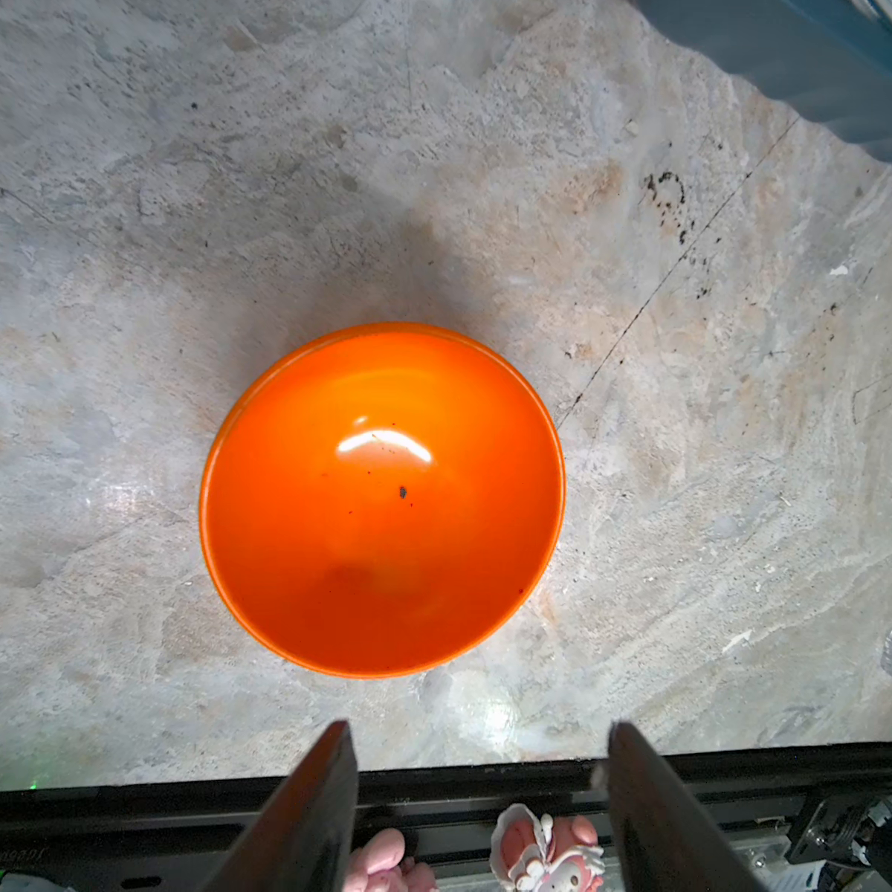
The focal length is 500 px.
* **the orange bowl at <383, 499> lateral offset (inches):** left: 1.5
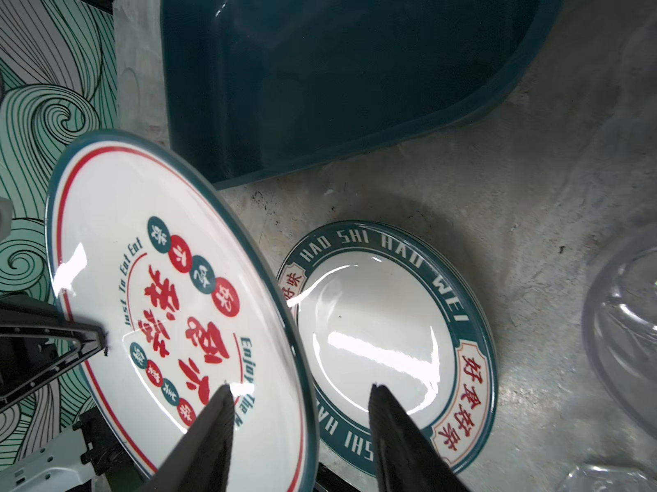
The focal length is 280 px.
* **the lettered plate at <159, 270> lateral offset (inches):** left: 2.9
